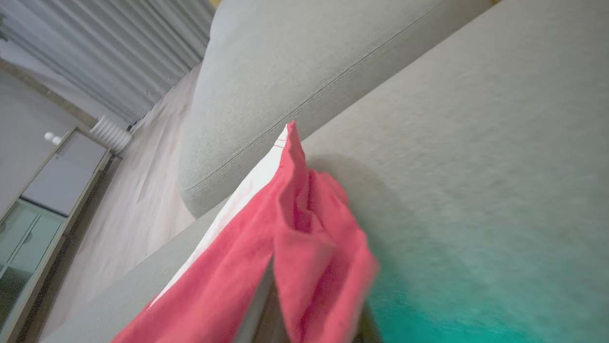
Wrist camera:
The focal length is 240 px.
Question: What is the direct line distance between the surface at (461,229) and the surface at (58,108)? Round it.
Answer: Approximately 369 cm.

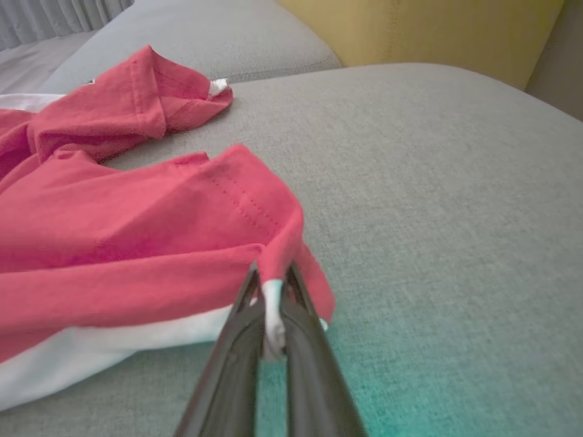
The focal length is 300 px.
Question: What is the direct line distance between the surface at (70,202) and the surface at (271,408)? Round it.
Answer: Approximately 13 cm.

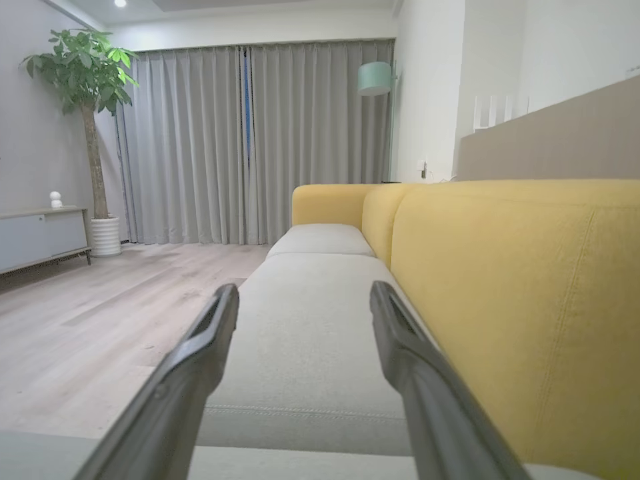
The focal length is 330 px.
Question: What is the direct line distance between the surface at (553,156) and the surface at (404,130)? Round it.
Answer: Approximately 195 cm.

